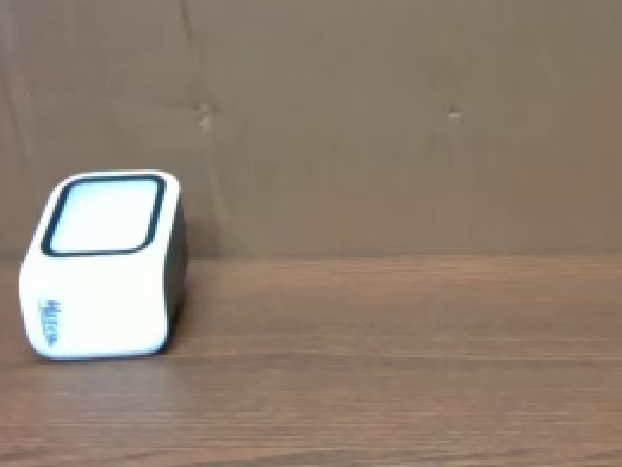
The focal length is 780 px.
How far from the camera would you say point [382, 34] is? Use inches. 22.9 inches
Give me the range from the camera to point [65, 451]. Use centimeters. 43.1 centimeters
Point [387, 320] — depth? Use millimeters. 538 millimeters
